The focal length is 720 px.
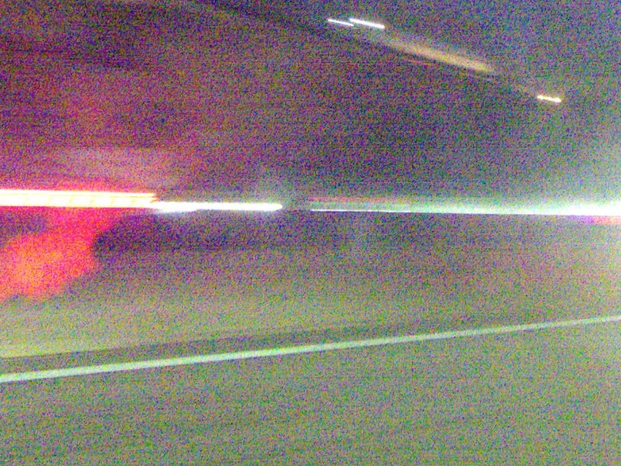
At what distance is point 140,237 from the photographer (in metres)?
8.74

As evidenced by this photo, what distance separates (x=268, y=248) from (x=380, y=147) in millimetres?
23721

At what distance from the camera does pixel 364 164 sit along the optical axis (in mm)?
30400

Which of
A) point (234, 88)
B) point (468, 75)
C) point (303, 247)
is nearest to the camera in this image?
point (303, 247)

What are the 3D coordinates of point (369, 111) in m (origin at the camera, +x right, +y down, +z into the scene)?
(2.80, -5.49, 33.65)

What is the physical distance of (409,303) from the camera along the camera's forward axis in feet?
30.2

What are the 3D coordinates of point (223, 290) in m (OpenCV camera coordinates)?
(-0.94, 0.62, 8.27)

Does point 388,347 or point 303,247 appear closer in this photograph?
point 388,347

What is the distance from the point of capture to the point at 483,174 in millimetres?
32756

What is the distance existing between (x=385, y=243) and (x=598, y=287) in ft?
12.7

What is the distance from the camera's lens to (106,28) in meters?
24.4

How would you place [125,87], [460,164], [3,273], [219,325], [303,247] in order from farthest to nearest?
[460,164] > [125,87] > [303,247] > [219,325] > [3,273]

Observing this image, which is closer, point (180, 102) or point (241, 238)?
point (241, 238)

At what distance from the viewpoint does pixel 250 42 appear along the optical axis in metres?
27.9

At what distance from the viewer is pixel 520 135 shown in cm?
3643

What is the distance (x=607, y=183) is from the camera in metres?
35.6

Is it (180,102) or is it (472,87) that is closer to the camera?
(180,102)

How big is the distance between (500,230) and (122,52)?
17039mm

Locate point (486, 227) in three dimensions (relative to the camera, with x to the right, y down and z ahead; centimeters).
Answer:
(289, -8, 1157)

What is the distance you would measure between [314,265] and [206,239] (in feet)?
4.23

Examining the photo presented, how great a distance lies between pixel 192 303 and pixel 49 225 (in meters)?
2.20

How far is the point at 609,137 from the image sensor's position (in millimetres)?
39287

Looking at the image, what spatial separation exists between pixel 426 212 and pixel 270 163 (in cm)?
1642
